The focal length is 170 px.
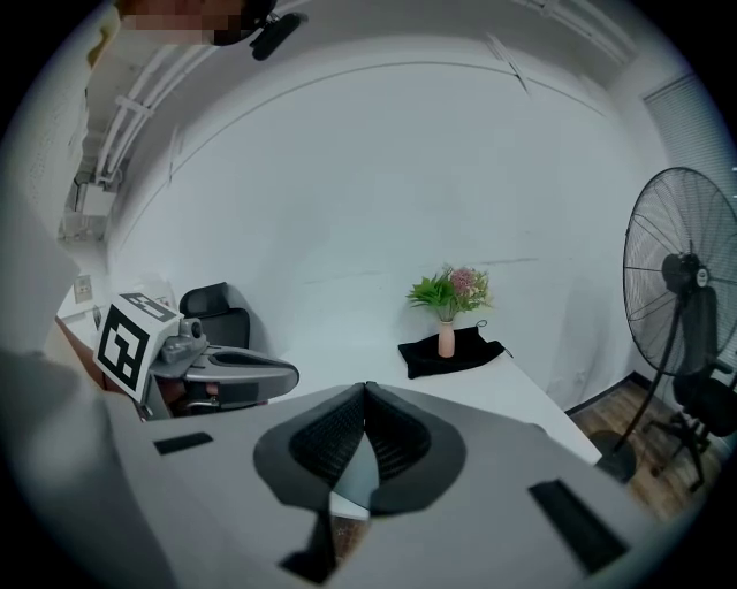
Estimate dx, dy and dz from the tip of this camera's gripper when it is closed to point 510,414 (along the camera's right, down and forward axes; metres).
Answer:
(0.313, 0.202, 0.162)

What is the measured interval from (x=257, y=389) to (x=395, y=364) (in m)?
0.494

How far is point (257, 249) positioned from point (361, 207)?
0.510m

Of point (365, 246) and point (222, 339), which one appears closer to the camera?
point (365, 246)

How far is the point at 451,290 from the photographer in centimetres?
50.6

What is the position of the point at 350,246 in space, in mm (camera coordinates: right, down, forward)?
(-69, -194, 657)

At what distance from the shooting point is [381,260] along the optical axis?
65.1 centimetres

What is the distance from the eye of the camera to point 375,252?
25.53 inches

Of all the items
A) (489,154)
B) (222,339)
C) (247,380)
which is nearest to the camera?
(247,380)

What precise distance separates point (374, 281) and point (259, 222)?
0.596 meters

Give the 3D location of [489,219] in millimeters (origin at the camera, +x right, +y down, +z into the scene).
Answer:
(470, -301, 561)

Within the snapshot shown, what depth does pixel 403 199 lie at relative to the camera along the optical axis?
59.7 centimetres

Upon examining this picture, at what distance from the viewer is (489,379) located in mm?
401

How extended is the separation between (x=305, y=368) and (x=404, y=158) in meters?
0.889

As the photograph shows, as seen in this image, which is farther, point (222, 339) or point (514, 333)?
point (222, 339)

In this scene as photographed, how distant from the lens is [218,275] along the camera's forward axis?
30.67 inches

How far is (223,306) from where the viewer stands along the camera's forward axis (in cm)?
71.4

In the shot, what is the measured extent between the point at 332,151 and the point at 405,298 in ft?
2.238

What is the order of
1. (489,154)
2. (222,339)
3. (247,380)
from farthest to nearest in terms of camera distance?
(222,339), (489,154), (247,380)

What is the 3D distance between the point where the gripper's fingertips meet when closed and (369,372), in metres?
0.473

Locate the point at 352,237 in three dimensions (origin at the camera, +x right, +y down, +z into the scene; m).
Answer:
(-0.060, -0.228, 0.649)

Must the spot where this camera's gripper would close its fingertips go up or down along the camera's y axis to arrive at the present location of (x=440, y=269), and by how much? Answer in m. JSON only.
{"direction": "up", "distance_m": 0.155}

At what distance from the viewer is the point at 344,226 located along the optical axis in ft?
2.115

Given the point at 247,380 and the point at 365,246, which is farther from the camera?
the point at 365,246

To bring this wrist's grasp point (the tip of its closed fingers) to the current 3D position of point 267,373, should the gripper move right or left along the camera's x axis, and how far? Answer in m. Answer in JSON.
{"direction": "left", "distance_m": 0.090}

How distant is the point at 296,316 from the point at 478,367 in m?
0.732

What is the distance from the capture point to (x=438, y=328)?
26.34 inches
